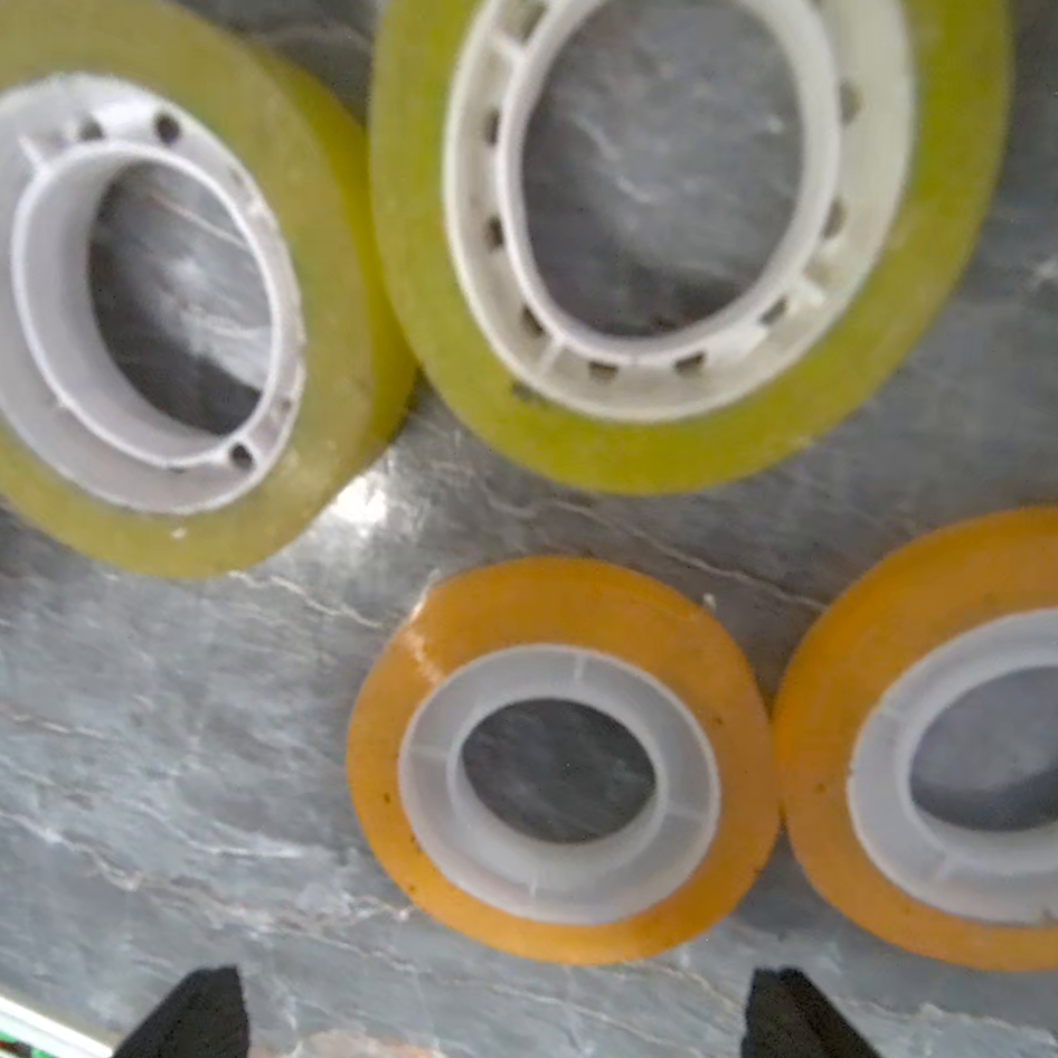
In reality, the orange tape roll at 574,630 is 5.4 centimeters wide.
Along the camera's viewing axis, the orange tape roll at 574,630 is 8.7 centimeters out.
